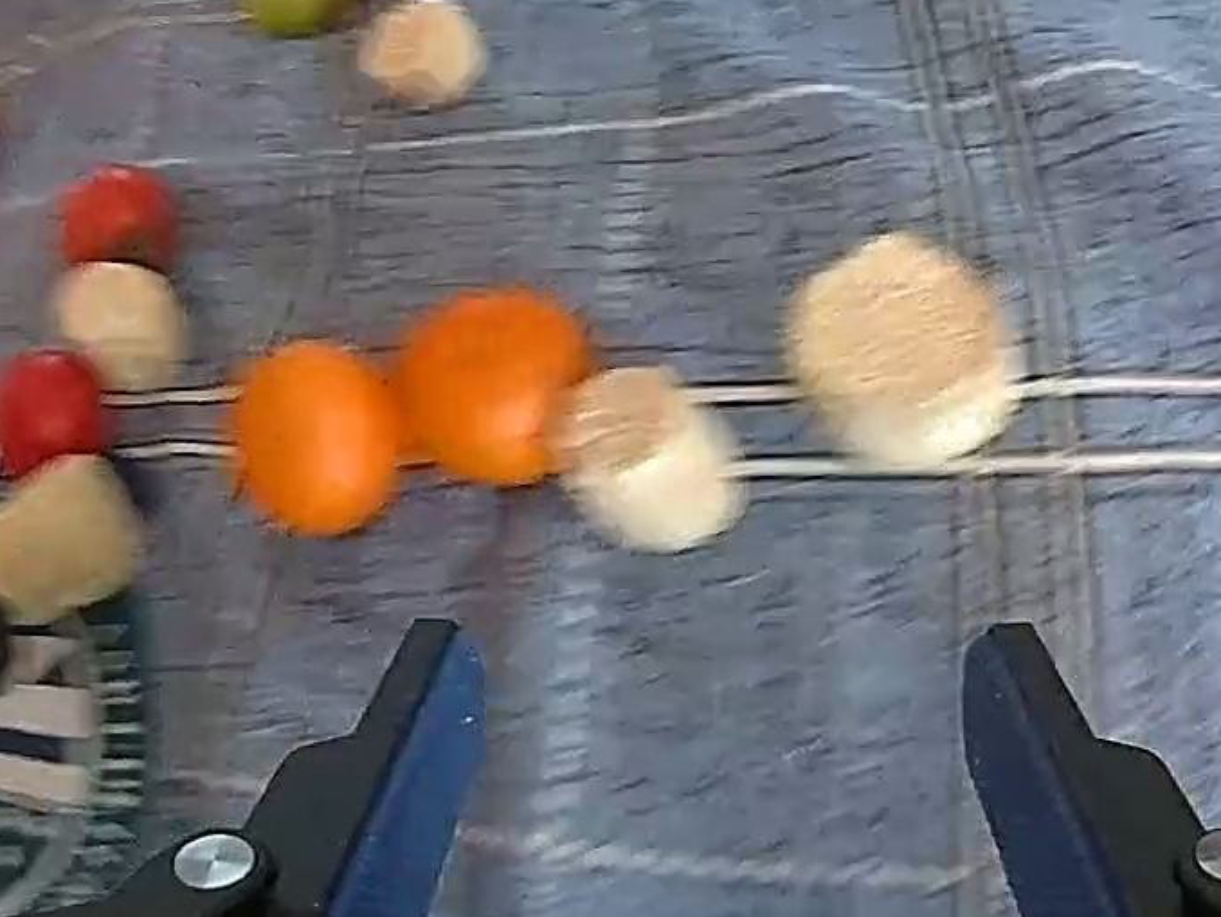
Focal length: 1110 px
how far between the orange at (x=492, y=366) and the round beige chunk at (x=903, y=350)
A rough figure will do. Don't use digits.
seven centimetres
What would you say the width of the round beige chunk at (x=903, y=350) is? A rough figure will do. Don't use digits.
four centimetres
